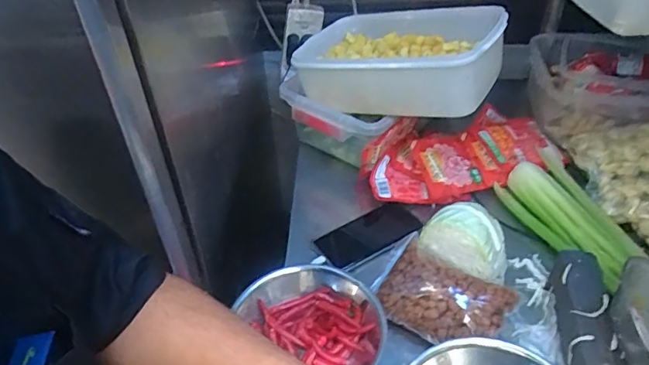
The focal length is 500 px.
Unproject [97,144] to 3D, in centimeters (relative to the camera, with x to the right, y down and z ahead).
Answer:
(-18.9, -3.1, 41.6)

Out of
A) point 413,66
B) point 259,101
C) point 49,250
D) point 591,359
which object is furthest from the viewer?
point 259,101

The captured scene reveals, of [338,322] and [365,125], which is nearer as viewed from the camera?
[338,322]

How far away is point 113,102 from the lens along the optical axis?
0.39 meters

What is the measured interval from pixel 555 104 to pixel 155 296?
0.82 metres

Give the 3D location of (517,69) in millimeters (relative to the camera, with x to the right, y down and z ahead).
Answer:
(446, -262, 1153)

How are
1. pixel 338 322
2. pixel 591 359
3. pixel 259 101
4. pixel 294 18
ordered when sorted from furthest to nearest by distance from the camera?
1. pixel 259 101
2. pixel 294 18
3. pixel 338 322
4. pixel 591 359

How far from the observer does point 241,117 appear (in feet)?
3.72

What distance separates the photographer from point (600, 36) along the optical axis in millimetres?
1014

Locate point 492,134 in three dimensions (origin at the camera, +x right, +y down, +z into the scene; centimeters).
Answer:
(30.2, -8.5, 89.6)

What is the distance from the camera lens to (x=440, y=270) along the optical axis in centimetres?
62.9

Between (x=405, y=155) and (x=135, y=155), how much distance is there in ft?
1.76

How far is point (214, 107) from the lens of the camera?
3.534 feet

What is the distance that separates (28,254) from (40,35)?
15.3cm

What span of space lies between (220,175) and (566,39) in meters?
0.84

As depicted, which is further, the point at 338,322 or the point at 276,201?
the point at 276,201

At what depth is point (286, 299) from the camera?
666 millimetres

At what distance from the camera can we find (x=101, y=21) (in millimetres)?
367

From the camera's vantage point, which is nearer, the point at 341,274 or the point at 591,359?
the point at 591,359

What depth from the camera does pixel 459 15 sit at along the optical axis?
3.008 feet

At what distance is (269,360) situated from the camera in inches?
13.60

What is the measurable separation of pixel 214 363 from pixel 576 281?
47.8 cm

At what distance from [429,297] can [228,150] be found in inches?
25.60
